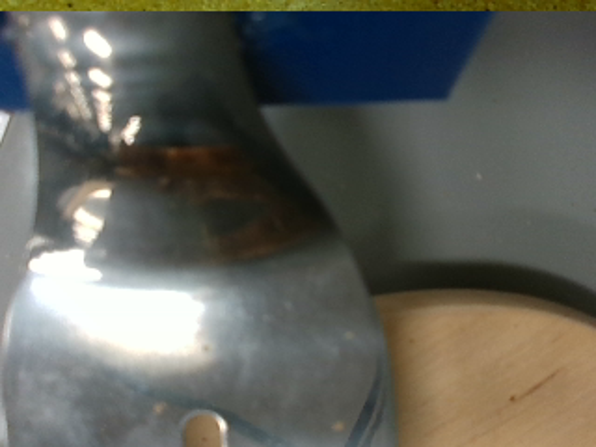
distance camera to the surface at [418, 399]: 0.098m.
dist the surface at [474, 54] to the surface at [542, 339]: 0.051m.
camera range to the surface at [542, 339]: 0.097m.
